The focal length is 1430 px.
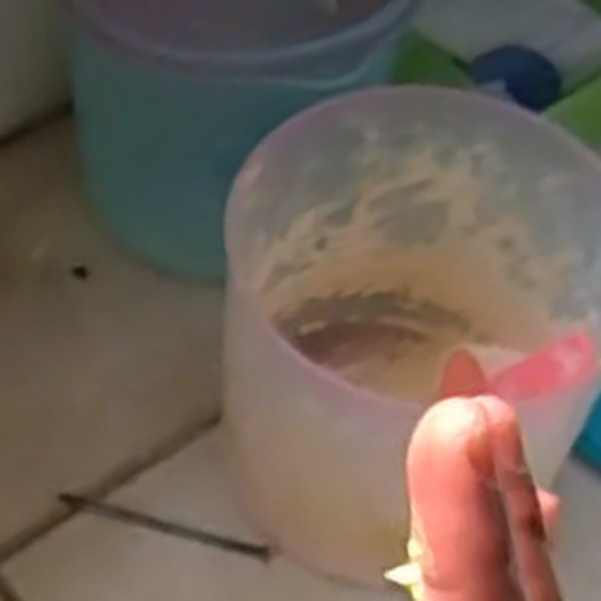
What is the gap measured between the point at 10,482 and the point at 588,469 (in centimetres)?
26.8

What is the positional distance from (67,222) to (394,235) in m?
0.176

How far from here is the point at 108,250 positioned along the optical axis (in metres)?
0.726

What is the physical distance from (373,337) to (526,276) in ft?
0.310

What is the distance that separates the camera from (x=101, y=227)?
0.732 meters

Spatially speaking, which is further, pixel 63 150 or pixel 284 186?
pixel 63 150

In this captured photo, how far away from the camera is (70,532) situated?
0.634 meters

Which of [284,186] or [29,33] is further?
[29,33]

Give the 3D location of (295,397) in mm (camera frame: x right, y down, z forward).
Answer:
(-2, 36, 536)

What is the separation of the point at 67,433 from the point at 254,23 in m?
0.207

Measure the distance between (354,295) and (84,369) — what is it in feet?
0.449

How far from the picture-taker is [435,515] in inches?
8.39

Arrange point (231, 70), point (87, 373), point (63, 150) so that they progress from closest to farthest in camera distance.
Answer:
point (231, 70), point (87, 373), point (63, 150)

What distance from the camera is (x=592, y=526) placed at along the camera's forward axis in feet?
2.161

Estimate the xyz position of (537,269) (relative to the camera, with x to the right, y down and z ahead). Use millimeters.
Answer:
(105, -14, 653)

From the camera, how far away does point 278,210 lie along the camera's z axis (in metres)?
0.629

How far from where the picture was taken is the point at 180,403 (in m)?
0.672

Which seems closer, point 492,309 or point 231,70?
point 231,70

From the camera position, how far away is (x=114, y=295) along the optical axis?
0.712 meters

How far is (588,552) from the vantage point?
0.651 m

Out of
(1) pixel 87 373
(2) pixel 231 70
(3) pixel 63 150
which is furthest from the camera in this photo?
(3) pixel 63 150

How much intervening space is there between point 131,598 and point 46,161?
0.832ft

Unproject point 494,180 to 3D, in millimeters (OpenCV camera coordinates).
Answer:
(84, -52, 639)
